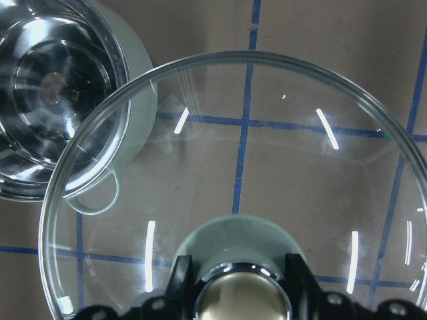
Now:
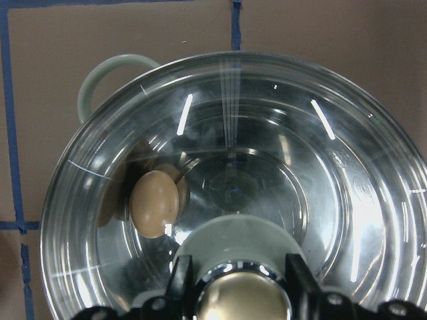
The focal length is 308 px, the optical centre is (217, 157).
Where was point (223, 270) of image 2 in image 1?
moved
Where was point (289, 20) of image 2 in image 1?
out of view
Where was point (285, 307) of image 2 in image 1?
moved
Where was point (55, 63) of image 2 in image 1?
out of view
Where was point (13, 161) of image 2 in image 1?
out of view
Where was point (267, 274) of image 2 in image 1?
moved
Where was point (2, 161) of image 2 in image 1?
out of view
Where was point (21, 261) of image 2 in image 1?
out of view
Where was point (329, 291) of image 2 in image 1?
on the gripper
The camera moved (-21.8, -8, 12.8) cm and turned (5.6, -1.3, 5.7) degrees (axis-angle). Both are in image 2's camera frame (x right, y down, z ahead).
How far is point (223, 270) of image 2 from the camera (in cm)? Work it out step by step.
Same point in image 1: it moved, so can't triangulate
Depth ~ 13.3 cm
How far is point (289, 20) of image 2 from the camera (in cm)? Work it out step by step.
Same point in image 1: out of view, so can't triangulate
Depth ~ 30.7 cm
